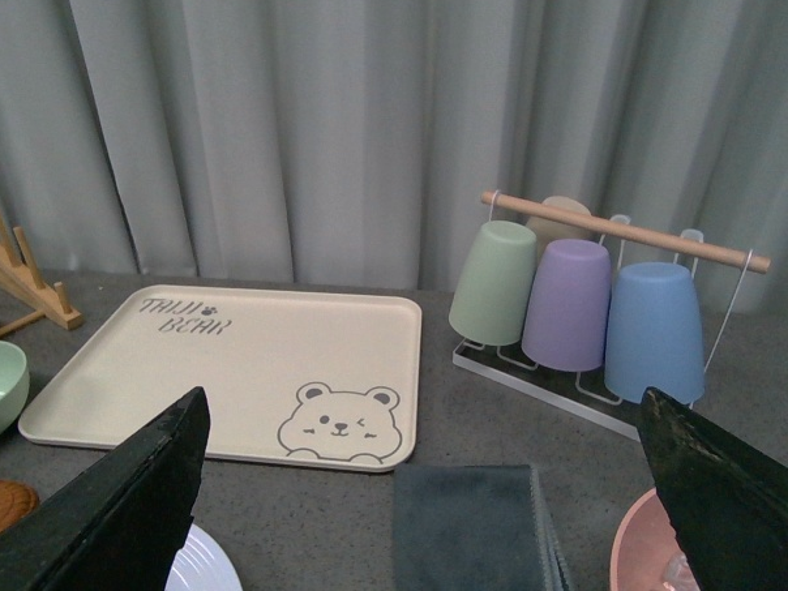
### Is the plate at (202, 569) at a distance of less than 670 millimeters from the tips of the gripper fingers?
yes

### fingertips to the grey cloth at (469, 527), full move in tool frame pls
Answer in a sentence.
Shift 65 millimeters to the right, 281 millimeters down and 168 millimeters forward.

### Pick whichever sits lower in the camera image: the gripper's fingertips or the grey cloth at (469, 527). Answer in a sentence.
The grey cloth at (469, 527) is lower in the camera image.

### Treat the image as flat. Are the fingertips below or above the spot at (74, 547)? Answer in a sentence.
The fingertips appear above the spot at (74, 547) in the image.

